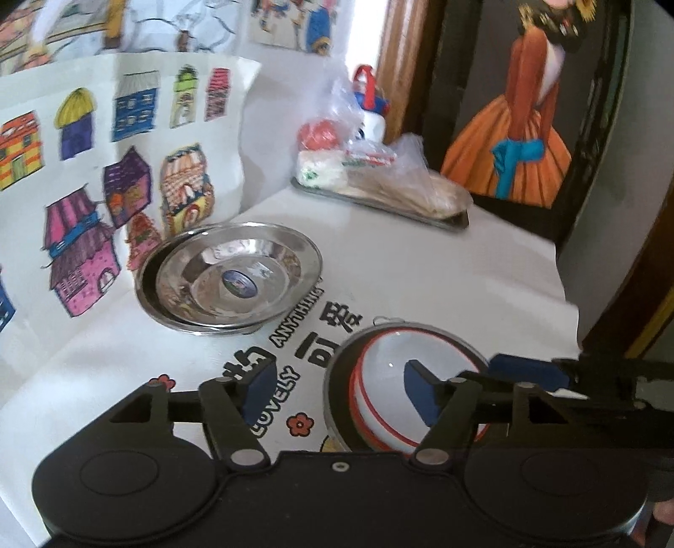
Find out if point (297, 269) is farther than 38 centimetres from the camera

No.

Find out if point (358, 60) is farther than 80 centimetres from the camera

No.

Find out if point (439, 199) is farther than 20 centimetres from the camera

Yes.

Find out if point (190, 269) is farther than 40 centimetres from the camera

No.

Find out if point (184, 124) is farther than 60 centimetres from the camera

No.

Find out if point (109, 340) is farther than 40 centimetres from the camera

No.

